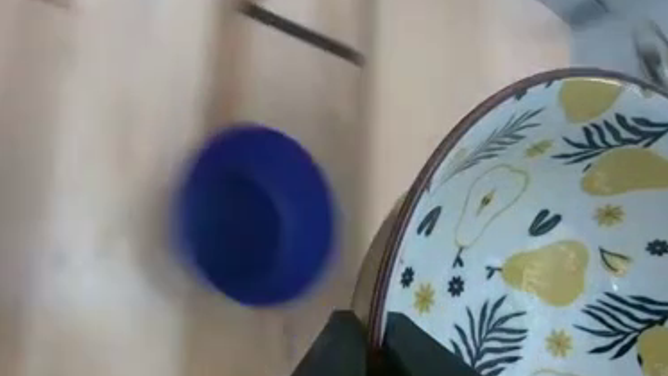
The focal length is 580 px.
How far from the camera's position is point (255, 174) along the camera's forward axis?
1.348ft

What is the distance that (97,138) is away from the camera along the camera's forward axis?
0.357 meters

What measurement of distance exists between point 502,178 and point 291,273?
10.56 inches

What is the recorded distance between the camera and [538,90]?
0.424 feet

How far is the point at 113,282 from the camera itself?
340mm

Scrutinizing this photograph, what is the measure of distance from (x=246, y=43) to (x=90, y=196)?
0.171 meters

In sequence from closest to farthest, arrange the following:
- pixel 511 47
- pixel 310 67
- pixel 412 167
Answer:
pixel 412 167
pixel 511 47
pixel 310 67

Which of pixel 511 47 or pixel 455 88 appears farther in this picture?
pixel 511 47

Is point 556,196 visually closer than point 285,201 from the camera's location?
Yes

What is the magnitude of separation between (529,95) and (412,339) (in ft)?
0.212

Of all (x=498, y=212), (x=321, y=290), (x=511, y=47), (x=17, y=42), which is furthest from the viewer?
(x=321, y=290)

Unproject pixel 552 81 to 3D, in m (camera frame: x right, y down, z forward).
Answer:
(0.047, -0.023, 0.130)

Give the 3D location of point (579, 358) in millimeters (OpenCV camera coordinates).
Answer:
(65, 46, 154)

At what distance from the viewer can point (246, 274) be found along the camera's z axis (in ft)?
1.287

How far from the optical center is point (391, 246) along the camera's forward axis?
0.328ft

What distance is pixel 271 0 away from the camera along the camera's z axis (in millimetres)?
470

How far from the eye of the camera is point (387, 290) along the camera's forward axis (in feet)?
0.315

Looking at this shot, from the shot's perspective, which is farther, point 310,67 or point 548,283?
point 310,67

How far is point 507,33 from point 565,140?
27.6cm

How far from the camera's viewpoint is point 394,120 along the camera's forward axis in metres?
0.309

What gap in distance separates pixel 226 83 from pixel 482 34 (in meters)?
0.179

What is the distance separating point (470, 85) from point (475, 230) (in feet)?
0.754

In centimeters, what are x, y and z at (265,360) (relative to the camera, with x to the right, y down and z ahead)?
(-4.7, 11.9, 39.2)
